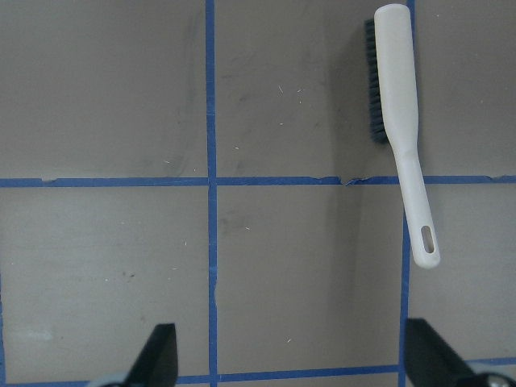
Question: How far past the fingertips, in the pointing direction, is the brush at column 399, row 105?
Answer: Around 24.7 centimetres to go.

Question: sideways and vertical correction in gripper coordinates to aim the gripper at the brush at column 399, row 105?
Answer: It's 13.2 centimetres to the right and 12.7 centimetres up.

